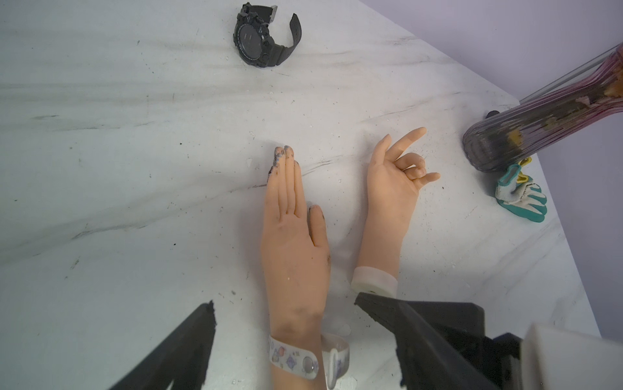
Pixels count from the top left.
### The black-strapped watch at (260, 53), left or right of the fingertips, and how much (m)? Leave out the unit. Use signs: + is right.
-0.059

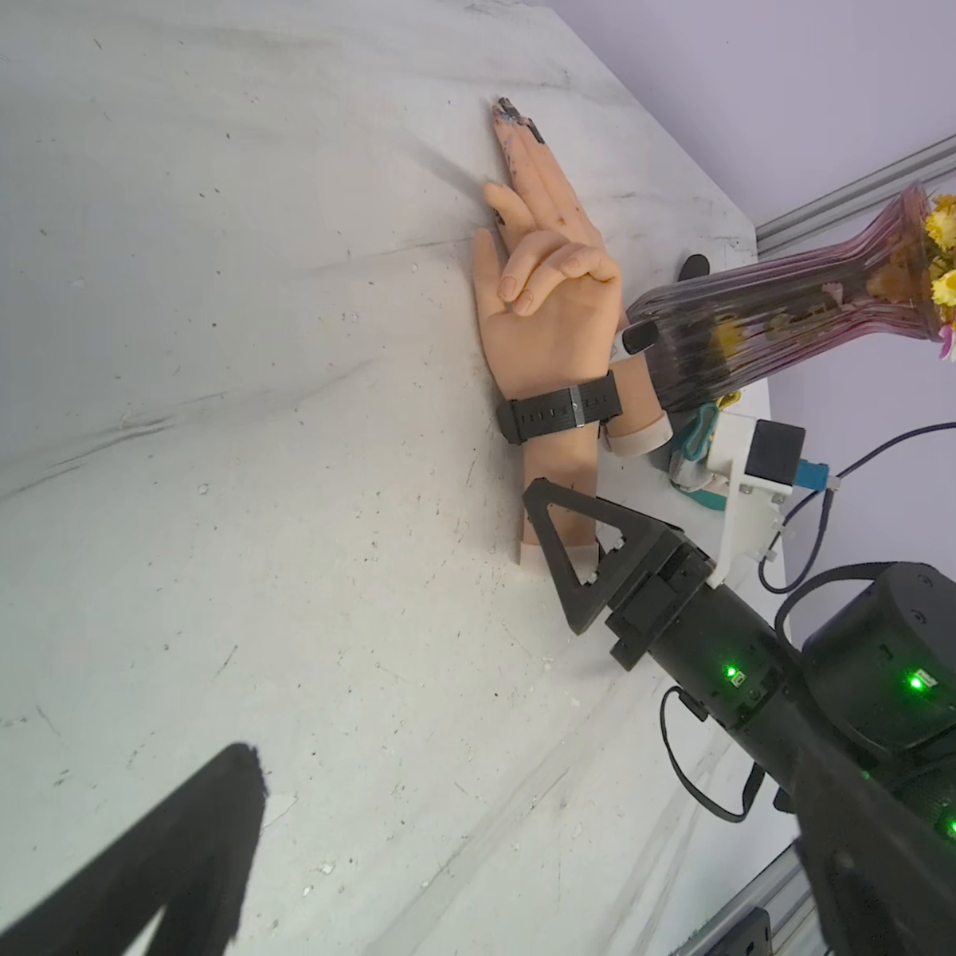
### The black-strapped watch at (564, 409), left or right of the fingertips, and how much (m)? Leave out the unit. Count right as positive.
0.019

